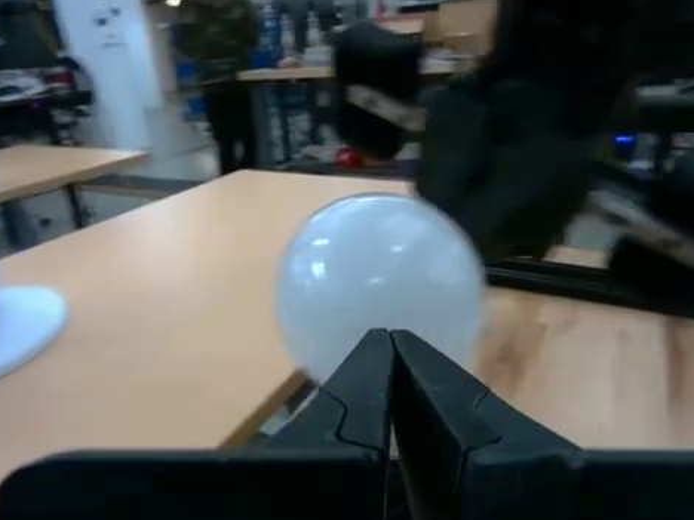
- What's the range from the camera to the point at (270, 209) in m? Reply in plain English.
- Close to 1.06 meters.
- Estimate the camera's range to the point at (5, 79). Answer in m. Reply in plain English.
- It's 2.07 meters away.
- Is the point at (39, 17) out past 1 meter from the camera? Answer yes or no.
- Yes.
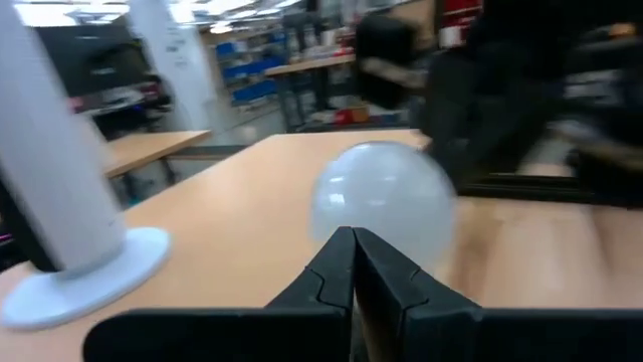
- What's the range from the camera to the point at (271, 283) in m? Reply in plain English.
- Close to 0.51 meters.
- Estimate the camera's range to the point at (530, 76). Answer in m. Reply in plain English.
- It's 0.16 meters away.
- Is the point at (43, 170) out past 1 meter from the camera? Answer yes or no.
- No.
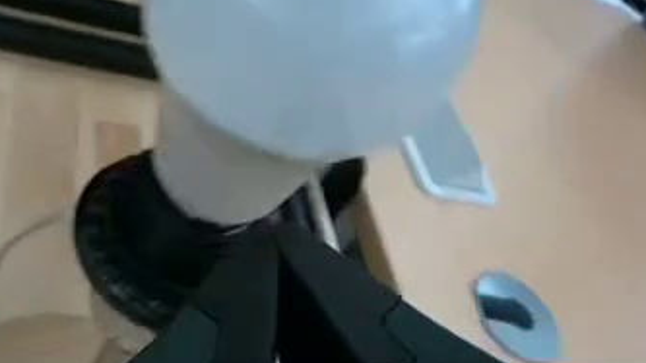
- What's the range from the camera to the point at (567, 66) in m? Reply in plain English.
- Close to 0.89 meters.
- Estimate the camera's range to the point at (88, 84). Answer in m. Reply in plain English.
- It's 0.45 meters away.
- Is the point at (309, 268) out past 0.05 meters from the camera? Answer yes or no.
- Yes.
